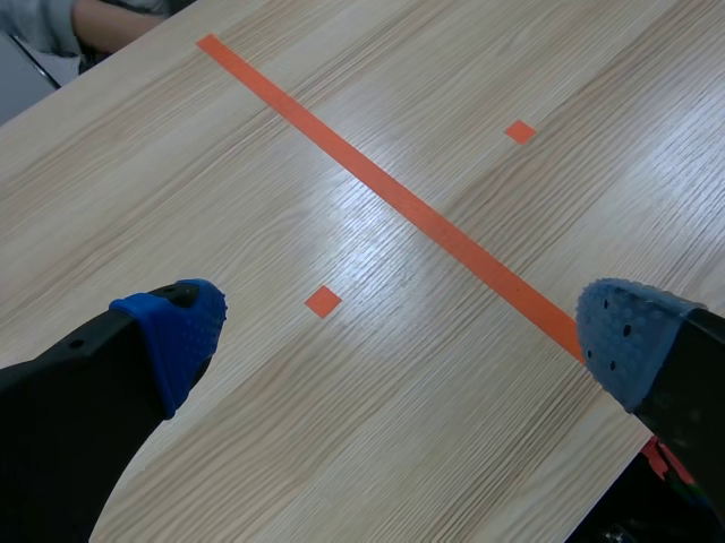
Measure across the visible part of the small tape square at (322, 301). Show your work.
Actual size ≈ 2.0 cm
Edges: (313, 311), (332, 292)
Apparent size = √((332 − 313)² + (311 − 292)²) = 27 px
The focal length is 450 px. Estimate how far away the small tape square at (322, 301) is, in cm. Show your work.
Depth = focal length × actual size ÷ apparent size = 450 × 2.0 ÷ 27 = 33.3 cm
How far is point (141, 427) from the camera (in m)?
0.085
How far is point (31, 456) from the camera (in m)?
0.063
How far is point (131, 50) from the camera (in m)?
0.465
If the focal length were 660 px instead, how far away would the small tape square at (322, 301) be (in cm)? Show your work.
Depth = focal length × actual size ÷ apparent size = 660 × 2.0 ÷ 27 = 48.9 cm
